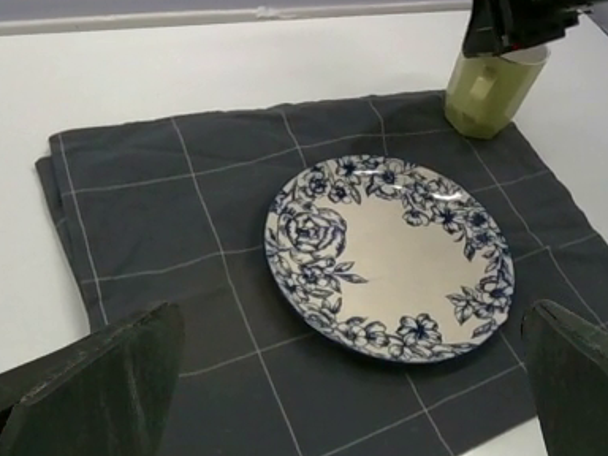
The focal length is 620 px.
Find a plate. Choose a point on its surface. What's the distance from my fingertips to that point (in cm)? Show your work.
Where the fingertips would meet: pixel (352, 306), depth ≈ 14.9 cm
Plate: pixel (388, 258), depth ≈ 52.8 cm
Forward = object depth − fingertip depth = 52.8 − 14.9 = 37.9 cm
Right of the fingertips ≈ 1.6 cm
Down from the fingertips ≈ 0.1 cm
Straight-line distance = √(forward² + right² + down²) = √(37.9² + 1.6² + 0.1²) = 37.9 cm
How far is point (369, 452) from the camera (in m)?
0.425
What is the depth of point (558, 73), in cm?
80.1
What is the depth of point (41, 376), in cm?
9.4
